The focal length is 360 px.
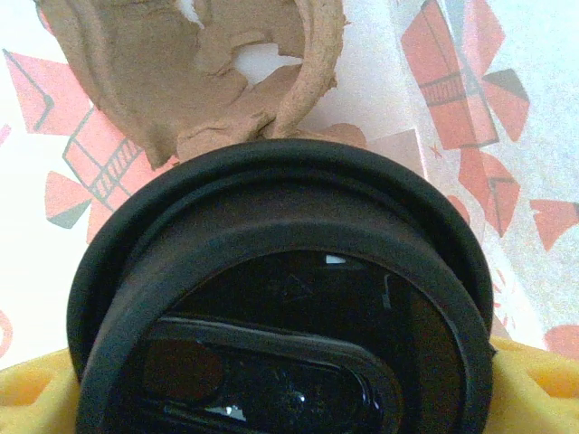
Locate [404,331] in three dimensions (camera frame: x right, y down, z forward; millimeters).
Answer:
(23, 22, 67)

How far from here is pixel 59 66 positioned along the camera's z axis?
0.567 feet

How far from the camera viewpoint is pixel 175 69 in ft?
0.490

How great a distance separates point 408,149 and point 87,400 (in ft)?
0.526

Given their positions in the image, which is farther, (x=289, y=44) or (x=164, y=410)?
(x=289, y=44)

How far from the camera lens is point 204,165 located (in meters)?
0.071

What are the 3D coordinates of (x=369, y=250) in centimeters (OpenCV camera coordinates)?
(1.4, 0.5, 5.9)

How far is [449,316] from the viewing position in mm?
63

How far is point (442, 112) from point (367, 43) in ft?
0.154

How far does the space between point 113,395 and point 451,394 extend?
6.4cm

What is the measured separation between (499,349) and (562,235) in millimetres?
146

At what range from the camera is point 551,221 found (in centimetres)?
18.1

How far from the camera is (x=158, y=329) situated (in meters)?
0.062

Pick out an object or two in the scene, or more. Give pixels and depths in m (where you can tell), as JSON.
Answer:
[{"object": "takeout coffee", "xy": [280, 298], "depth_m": 0.066}, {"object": "brown twisted-paper handle", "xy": [318, 68]}]

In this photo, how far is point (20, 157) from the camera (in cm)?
19.5

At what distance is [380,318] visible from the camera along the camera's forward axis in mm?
67

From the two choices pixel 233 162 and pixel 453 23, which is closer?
pixel 233 162

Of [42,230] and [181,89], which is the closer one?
[181,89]
